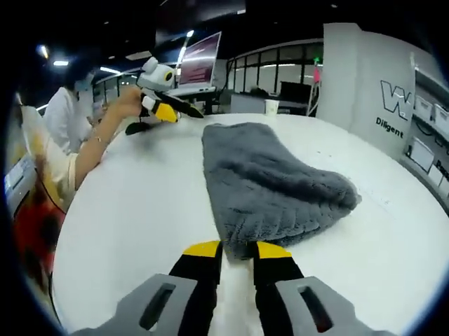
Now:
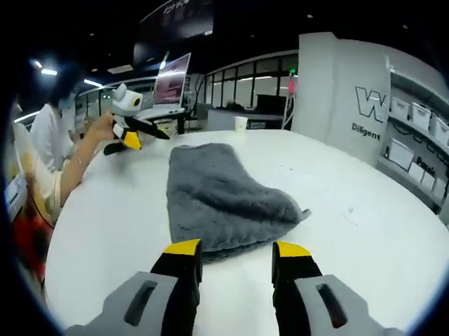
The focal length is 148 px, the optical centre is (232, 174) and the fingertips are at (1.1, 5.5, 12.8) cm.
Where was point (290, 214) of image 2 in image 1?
[349, 199]
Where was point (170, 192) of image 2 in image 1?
[208, 170]
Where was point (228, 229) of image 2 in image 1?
[290, 212]
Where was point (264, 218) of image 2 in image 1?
[322, 201]
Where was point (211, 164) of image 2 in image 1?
[253, 142]
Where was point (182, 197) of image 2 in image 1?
[228, 176]
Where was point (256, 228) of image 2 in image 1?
[318, 212]
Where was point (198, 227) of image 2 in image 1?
[254, 211]
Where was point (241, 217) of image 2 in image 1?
[299, 200]
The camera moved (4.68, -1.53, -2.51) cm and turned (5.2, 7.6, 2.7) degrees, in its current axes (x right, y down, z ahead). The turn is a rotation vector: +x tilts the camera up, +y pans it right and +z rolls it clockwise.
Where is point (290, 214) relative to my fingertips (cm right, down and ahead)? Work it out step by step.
Same point in image 1: (349, 199)
Lens distortion: too large to triangulate
Depth ≈ 17.2 cm
Right of the camera ≈ 7.3 cm
Down from the camera ≈ 5.1 cm
From the fingertips = (right, down, depth) - fingertips = (7.3, 5.1, 17.2) - (1.1, 5.5, 12.8) = (6.2, -0.4, 4.4) cm
Is that point where the fingertips would close? no
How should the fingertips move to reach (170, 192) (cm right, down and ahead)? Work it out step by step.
Same point in image 1: (208, 170)
Lens distortion: too large to triangulate
Depth ≈ 25.3 cm
Right of the camera ≈ -11.4 cm
Down from the camera ≈ 3.3 cm
From the fingertips = (right, down, depth) - fingertips = (-11.4, 3.3, 25.3) - (1.1, 5.5, 12.8) = (-12.5, -2.2, 12.5) cm
Is that point where the fingertips would close? no
